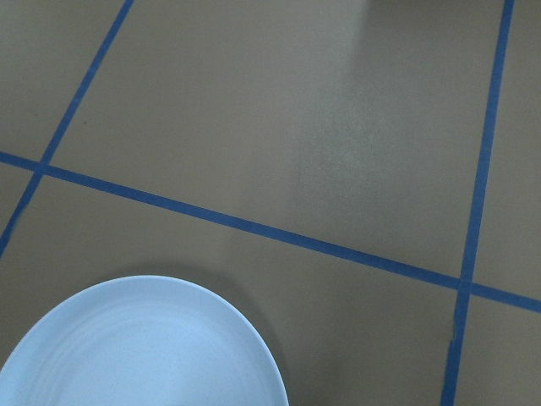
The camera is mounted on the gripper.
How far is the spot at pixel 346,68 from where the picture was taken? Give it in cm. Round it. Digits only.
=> 39
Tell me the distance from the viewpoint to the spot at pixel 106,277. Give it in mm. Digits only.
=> 340
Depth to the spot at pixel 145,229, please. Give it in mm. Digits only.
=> 352
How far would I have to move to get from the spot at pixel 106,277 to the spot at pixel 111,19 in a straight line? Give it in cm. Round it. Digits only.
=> 28
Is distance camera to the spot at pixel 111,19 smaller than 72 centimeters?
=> yes
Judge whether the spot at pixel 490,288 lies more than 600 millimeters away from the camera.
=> no
